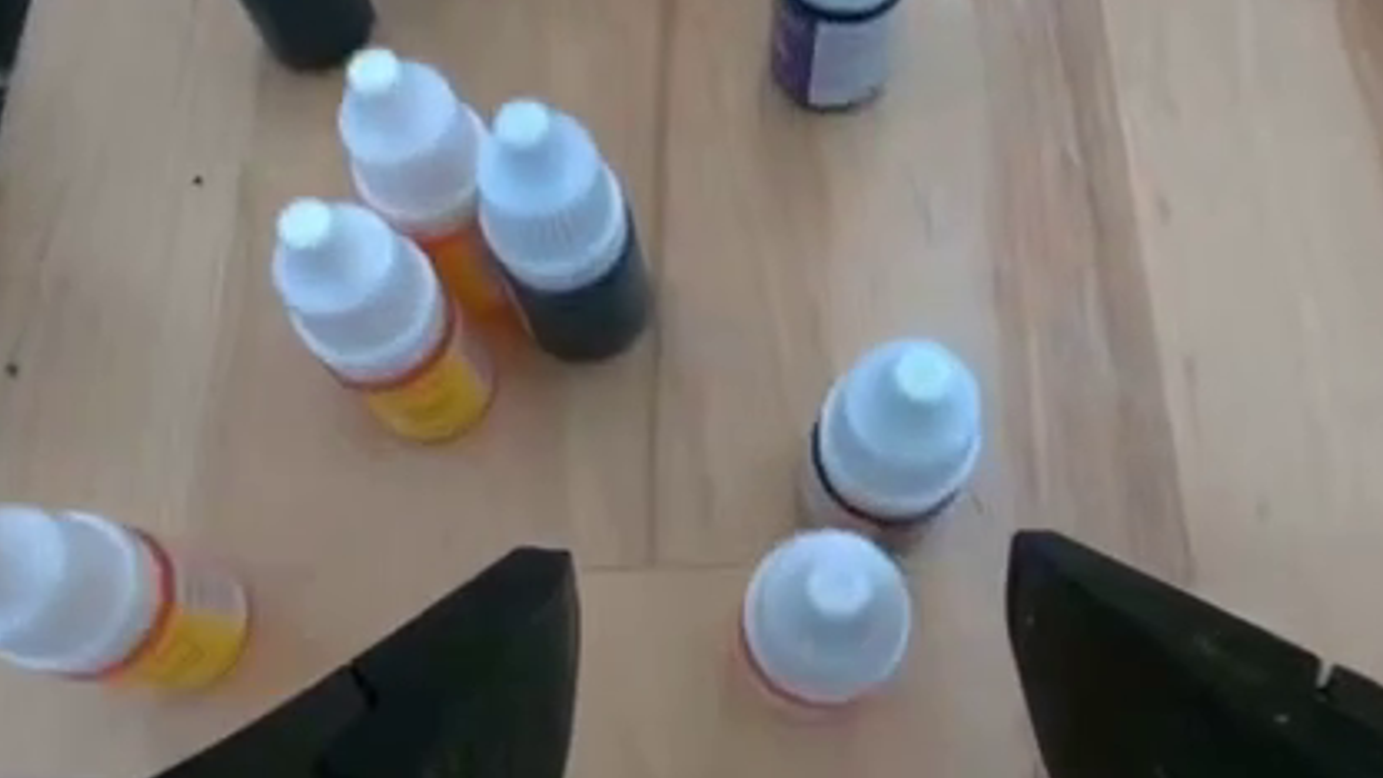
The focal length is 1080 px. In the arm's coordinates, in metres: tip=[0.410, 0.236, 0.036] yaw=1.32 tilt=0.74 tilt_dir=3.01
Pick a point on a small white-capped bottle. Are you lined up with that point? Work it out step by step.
Small white-capped bottle: pixel (899, 430)
Going straight down, the gripper lands at: (799, 572)
Error right in the picture ≈ 0.010 m
Error up in the picture ≈ 0.013 m
Picture right, in the arm's axes = (cos(yaw), sin(yaw)) = (cos(1.32), sin(1.32)) = (0.248, 0.969)
Picture up, in the arm's axes = (-sin(yaw), cos(yaw)) = (-0.969, 0.248)
Move = error right × picture right + error up × picture up = 0.010 × (0.248, 0.969) + 0.013 × (-0.969, 0.248) = (-0.010, 0.013) m
Goal = tip + move = (0.410, 0.236) + (-0.010, 0.013) = (0.400, 0.249) m
Distance to move = √((-0.010)² + 0.013²) = 0.016 m
Lined up (within 0.02 m)? 0.016 < 0.02, so yes
